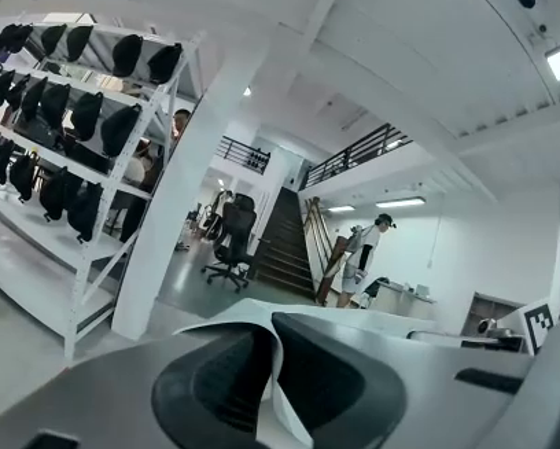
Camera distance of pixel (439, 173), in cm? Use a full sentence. The estimated depth of pixel (439, 173) from the camera is 283 centimetres.
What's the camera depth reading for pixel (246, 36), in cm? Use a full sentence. Pixel (246, 36) has a depth from the camera of 140 centimetres.
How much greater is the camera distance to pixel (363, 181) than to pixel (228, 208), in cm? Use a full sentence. Relative to pixel (228, 208), pixel (363, 181) is further back by 139 centimetres.
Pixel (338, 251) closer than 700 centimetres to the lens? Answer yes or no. Yes
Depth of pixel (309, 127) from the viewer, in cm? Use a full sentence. Pixel (309, 127) has a depth from the camera of 733 centimetres.
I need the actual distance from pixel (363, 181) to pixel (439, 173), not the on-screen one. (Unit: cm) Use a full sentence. Going straight from pixel (363, 181) to pixel (439, 173) covers 140 centimetres.
